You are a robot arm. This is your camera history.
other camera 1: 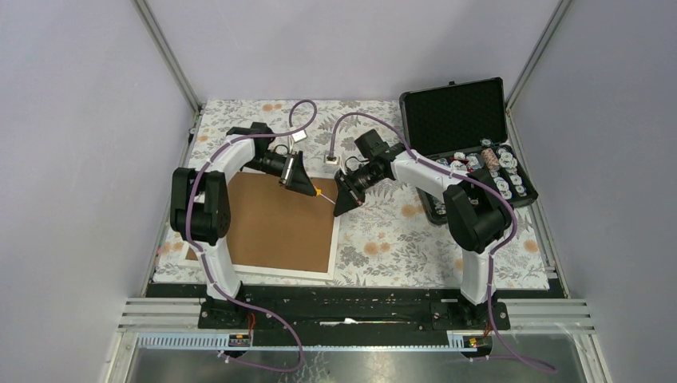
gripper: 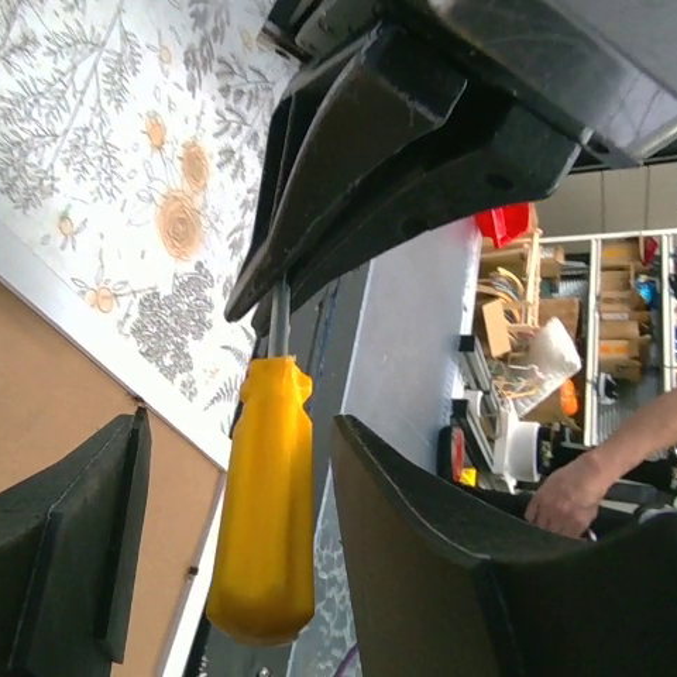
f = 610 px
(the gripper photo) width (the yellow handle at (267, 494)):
1.8 cm
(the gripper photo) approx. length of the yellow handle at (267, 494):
6.1 cm
